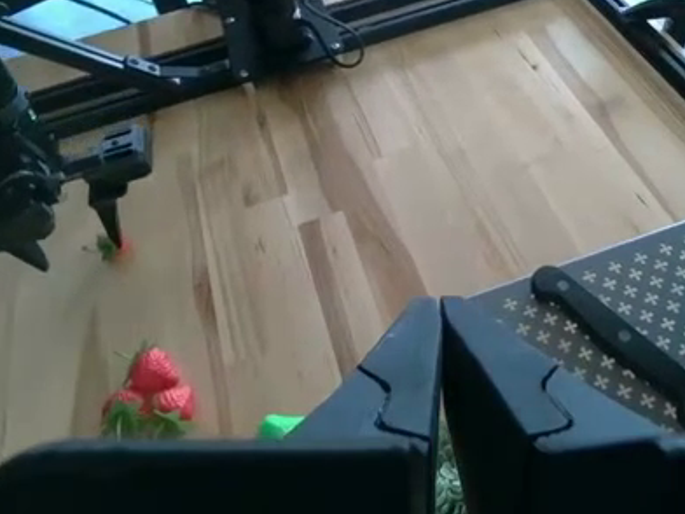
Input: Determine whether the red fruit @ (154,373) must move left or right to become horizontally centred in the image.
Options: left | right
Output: right
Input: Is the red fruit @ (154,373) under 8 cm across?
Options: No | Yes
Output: Yes
